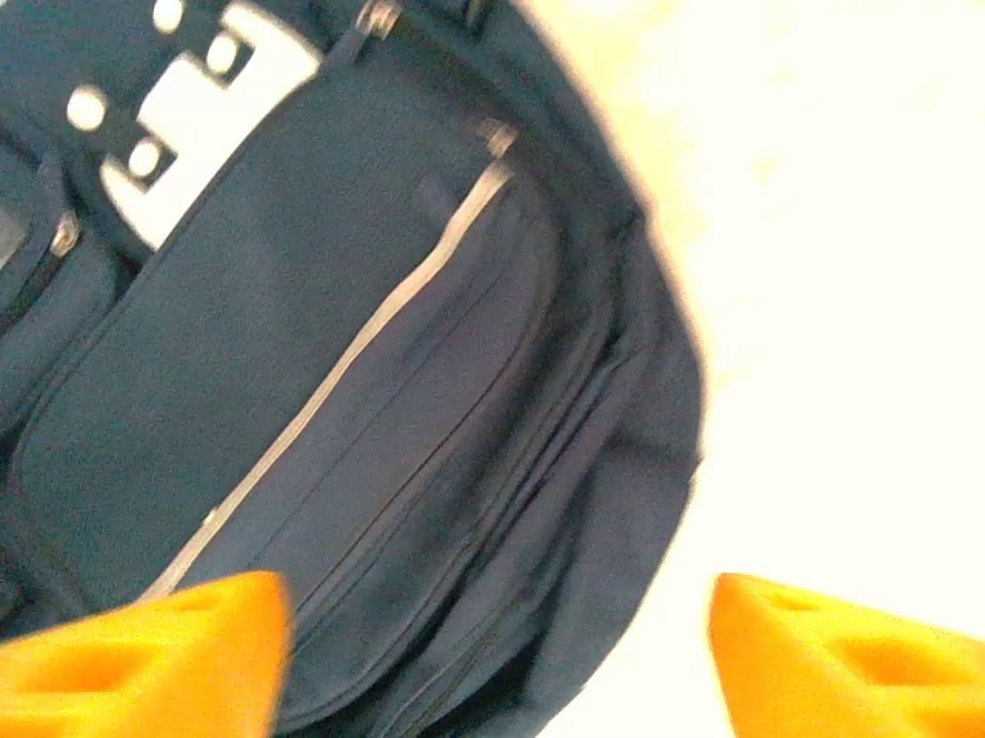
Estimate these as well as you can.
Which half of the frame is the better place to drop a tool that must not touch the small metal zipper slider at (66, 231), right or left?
right
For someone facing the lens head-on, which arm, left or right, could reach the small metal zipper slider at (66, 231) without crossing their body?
right
